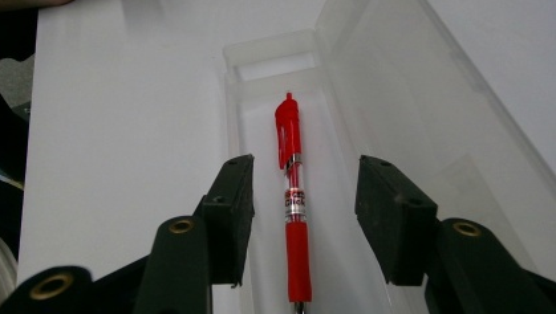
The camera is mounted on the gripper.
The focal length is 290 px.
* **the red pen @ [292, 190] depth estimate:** 16 centimetres
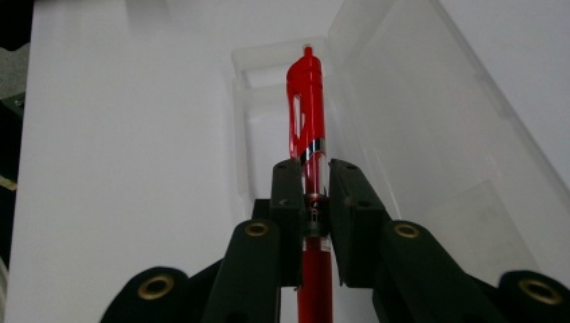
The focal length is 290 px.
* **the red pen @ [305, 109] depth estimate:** 10 centimetres
